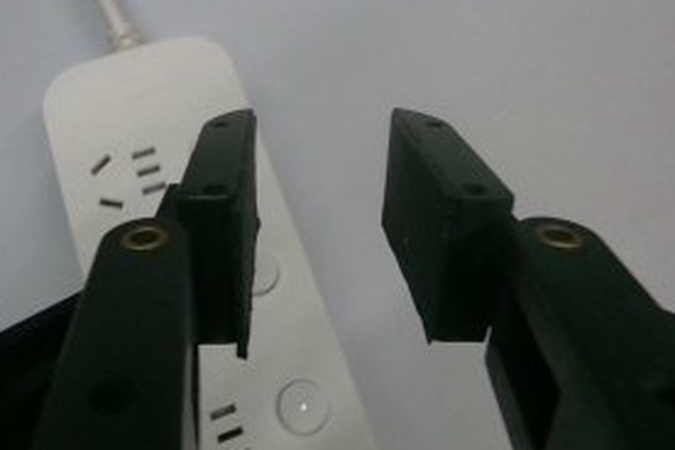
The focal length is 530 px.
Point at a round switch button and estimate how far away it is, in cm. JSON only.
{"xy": [302, 397], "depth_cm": 15.5}
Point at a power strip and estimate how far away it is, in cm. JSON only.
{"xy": [133, 101], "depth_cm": 18.3}
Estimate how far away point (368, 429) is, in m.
0.154
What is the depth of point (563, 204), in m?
0.213
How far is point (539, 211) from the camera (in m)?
0.211
